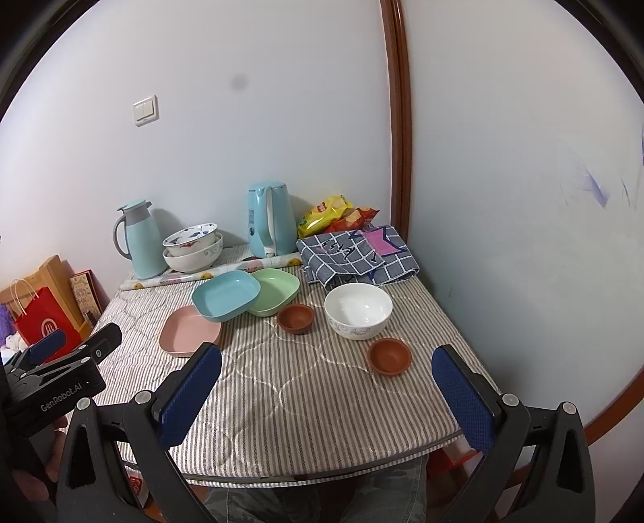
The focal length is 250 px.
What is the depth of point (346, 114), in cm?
65.4
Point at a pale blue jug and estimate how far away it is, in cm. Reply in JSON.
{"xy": [271, 220], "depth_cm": 63.4}
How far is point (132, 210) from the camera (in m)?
0.550
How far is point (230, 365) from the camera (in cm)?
39.6
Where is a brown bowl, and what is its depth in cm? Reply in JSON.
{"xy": [387, 356], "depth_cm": 39.0}
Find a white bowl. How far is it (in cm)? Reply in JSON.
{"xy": [356, 309], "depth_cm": 48.0}
